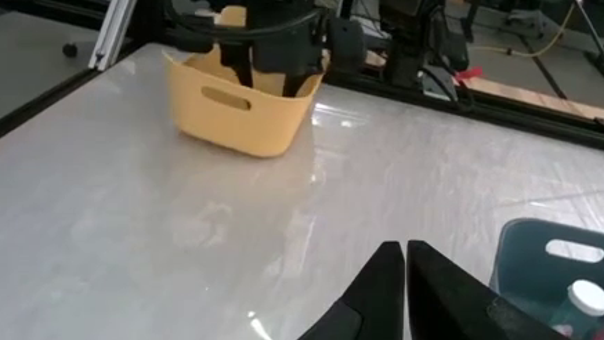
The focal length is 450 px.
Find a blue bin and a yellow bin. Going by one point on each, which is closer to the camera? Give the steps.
Blue bin: pixel (532, 278), depth ≈ 35.5 cm
Yellow bin: pixel (241, 116), depth ≈ 41.5 cm
Compare the depths: 35.5 < 41.5
Closer: blue bin
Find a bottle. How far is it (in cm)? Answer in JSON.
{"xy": [585, 306], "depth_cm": 29.7}
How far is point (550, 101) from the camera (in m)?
0.765
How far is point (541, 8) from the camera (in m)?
4.219
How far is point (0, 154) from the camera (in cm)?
38.0
